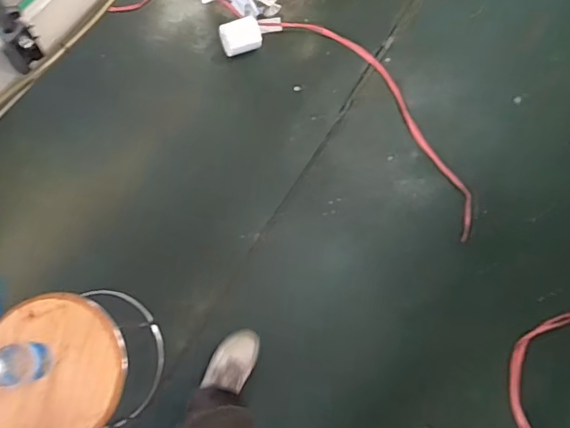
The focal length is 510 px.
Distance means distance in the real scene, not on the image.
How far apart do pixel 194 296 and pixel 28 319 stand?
1.742 feet

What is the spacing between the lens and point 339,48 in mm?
1647

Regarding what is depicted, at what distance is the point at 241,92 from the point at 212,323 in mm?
720

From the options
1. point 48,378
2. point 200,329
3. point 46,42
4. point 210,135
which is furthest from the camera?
point 210,135

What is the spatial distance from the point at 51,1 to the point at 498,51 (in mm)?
1527

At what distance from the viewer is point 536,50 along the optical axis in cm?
174.6

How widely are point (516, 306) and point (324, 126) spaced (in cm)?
72.0

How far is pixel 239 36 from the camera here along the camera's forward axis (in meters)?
1.539

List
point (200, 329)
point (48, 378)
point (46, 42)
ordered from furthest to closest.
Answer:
1. point (200, 329)
2. point (48, 378)
3. point (46, 42)

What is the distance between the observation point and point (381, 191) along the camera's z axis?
166.5 cm

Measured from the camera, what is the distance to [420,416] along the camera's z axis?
5.402ft

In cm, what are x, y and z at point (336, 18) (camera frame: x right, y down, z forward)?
(17.0, -66.9, 171.9)

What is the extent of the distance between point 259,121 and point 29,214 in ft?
2.515

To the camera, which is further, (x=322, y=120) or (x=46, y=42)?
(x=322, y=120)

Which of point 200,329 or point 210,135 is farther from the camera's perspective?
point 210,135

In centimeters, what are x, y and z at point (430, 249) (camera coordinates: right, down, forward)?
(40.8, 9.0, 163.6)

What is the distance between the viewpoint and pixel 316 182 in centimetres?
170.2

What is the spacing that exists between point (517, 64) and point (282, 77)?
762 mm

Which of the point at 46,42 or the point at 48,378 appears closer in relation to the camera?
the point at 46,42

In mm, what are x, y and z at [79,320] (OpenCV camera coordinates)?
(-405, 208, 972)

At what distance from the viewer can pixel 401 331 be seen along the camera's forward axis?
169.2 cm

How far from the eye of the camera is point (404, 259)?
1.673m

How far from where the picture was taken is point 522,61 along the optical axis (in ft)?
5.753
